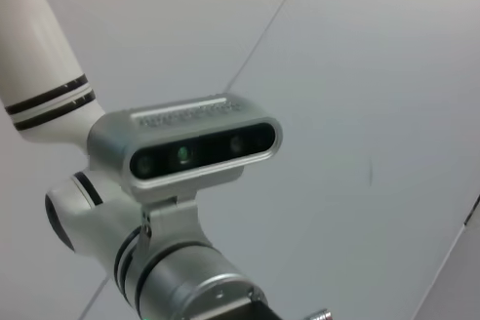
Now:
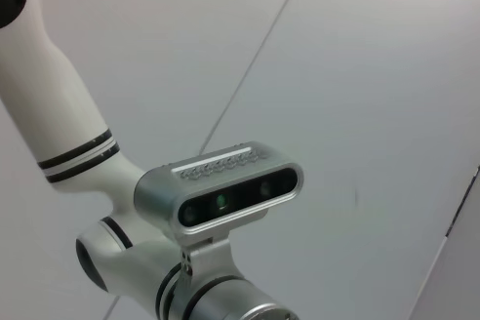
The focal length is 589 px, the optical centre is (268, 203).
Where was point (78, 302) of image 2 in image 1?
[71, 272]
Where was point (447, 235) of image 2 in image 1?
[465, 223]
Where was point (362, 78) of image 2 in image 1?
[383, 53]
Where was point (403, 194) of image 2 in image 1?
[420, 179]
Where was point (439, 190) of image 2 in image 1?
[459, 178]
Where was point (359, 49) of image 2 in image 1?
[382, 22]
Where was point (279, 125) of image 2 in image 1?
[292, 99]
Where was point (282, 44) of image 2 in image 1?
[300, 12]
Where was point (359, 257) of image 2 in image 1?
[369, 243]
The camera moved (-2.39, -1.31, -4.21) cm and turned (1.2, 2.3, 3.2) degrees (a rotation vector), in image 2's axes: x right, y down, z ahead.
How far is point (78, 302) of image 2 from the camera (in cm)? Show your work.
Match in image 1: (71, 272)
Lens distortion: small
Without the rotation = (71, 272) rotated by (-1.2, -2.3, -3.2) degrees = (48, 297)
Shift in x = 48 - 78 = -30 px
Pixels from centre = 48 - 268 = -220 px
Depth = (focal length × move right - pixels from centre × move ahead) / shift = (589 × (-2.39) - (-220) × (-4.21)) / (-30) = (-1407.71 - 926.2) / (-30) = -2333.91 / (-30) = 77.8 cm
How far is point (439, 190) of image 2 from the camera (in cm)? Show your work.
Match in image 1: (459, 178)
Lens distortion: small
Without the rotation = (459, 178) rotated by (-1.2, -2.3, -3.2) degrees = (432, 181)
Shift in y = 181 - 190 = -9 px, too small to triangulate
Depth by eye ≈ 93.0 cm
